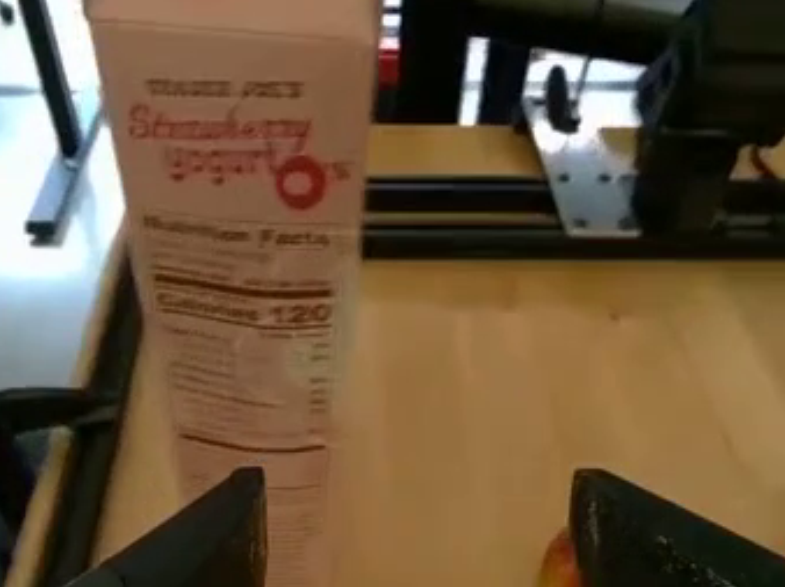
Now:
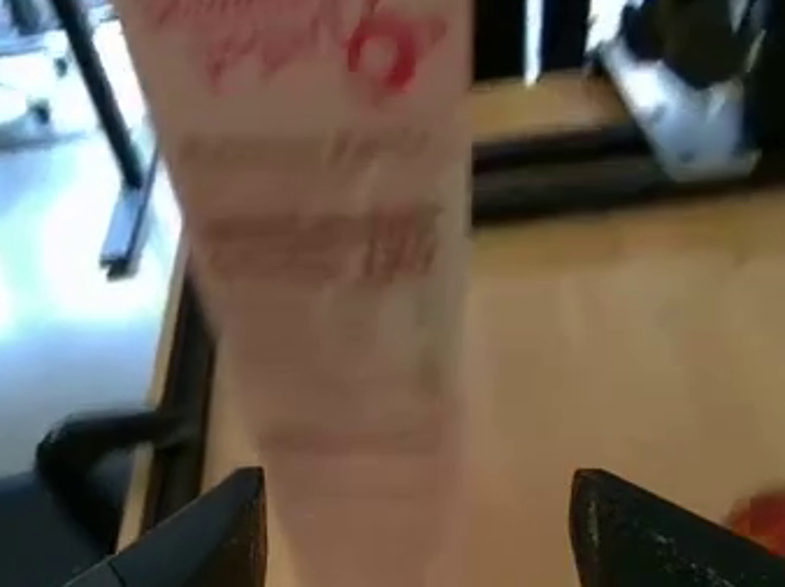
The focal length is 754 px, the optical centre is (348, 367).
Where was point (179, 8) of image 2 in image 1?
[157, 133]
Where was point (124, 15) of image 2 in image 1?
[118, 130]
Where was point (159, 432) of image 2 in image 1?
[80, 409]
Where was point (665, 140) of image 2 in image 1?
[566, 202]
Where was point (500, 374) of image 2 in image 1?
[395, 393]
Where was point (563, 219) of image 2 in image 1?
[470, 259]
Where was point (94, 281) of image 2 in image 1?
[17, 243]
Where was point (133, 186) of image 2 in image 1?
[68, 154]
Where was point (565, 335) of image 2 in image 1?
[456, 365]
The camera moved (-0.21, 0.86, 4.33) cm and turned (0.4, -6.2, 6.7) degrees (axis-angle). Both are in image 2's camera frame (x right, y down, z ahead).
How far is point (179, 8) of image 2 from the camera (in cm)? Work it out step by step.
Same point in image 1: (157, 133)
Lens distortion: small
With the camera's turn undone = (157, 133) rotated by (-0.4, 6.2, -6.7) degrees = (217, 163)
Shift in y = 163 - 8 = 155 px
Pixels from centre = 163 - 367 = -204 px
Depth = (focal length × move down - pixels from centre × move ahead) / shift = (754 × 0.86 - (-204) × 4.33) / 155 = (648.44 - (-883.32)) / 155 = 1531.76 / 155 = 9.9 cm
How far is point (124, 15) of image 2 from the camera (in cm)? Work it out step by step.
Same point in image 1: (118, 130)
Lens distortion: small
With the camera's turn undone = (118, 130) rotated by (-0.4, 6.2, -6.7) degrees = (180, 165)
Shift in y = 165 - 15 = 150 px
Pixels from centre = 165 - 367 = -202 px
Depth = (focal length × move down - pixels from centre × move ahead) / shift = (754 × 0.86 - (-202) × 4.33) / 150 = (648.44 - (-874.66)) / 150 = 1523.1 / 150 = 10.2 cm
